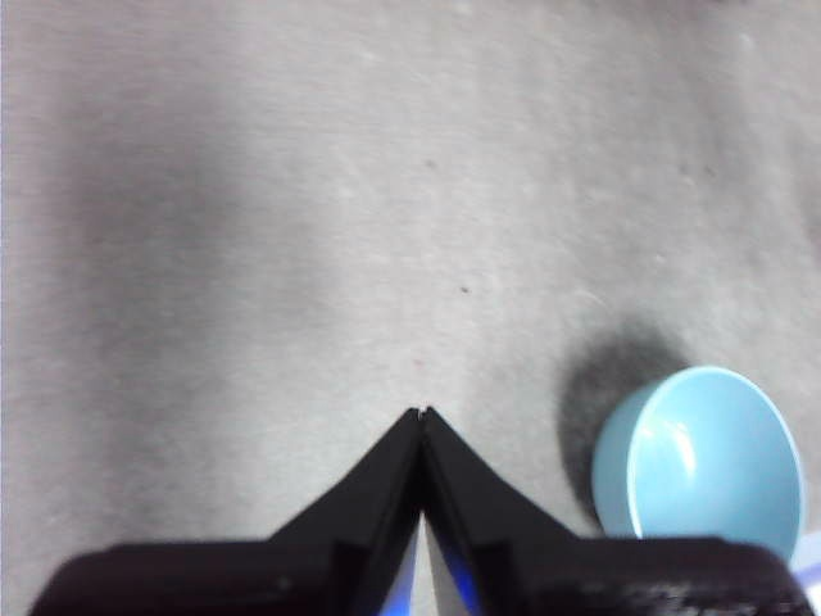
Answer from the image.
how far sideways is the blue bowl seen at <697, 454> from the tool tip Something like 0.167 m to the right.
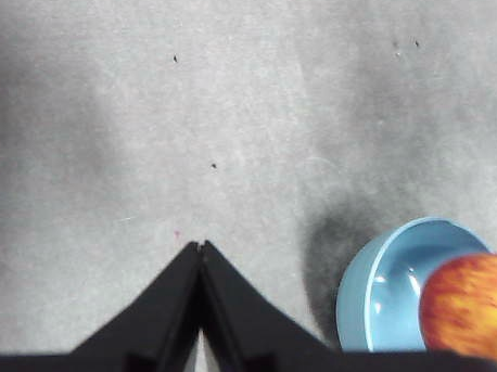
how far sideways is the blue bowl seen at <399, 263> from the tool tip Something like 0.135 m to the right.
